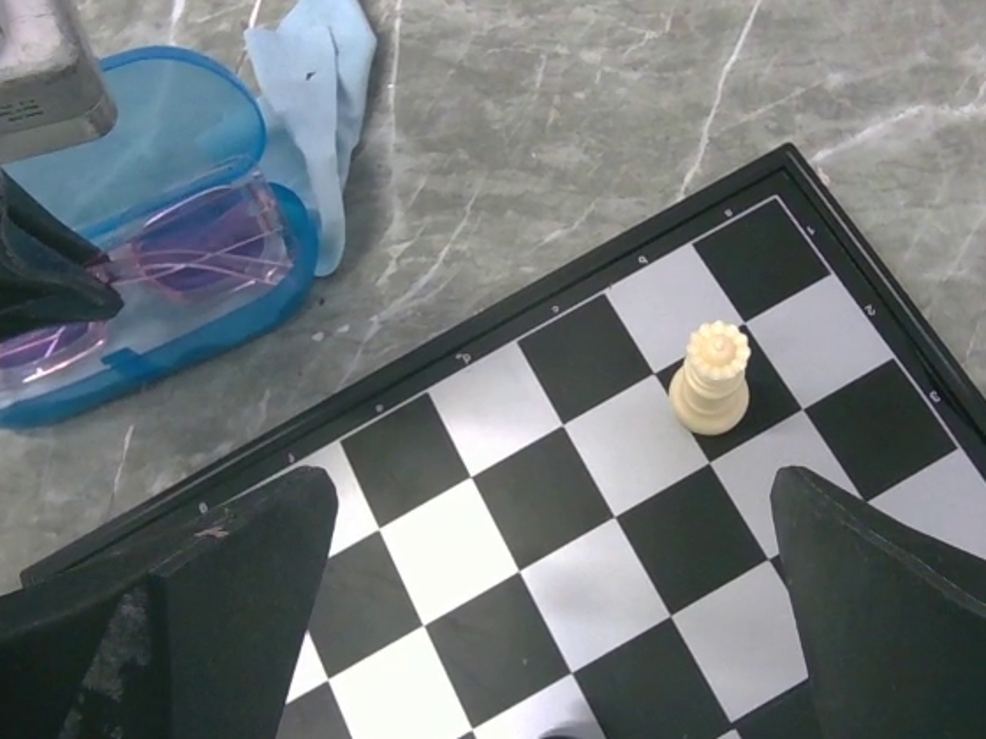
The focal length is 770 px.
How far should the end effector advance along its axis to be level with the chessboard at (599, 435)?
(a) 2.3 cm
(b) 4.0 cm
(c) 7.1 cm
c
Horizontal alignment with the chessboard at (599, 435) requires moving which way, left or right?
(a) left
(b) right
b
